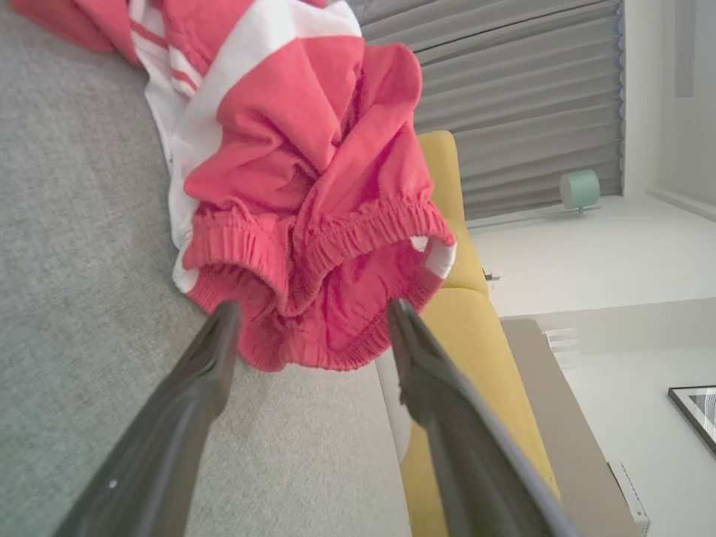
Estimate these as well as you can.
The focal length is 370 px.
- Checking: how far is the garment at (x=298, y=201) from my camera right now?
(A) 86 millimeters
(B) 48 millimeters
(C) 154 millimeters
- (C)
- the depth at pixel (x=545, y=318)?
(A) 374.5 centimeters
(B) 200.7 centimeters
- (B)
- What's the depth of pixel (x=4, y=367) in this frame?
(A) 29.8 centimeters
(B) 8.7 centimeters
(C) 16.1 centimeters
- (B)
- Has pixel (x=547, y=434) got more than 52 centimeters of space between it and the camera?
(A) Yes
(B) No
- (A)
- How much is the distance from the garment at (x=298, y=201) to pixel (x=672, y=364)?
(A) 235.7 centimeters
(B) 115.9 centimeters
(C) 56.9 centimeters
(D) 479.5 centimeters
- (A)
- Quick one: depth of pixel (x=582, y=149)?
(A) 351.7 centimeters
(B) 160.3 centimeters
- (A)
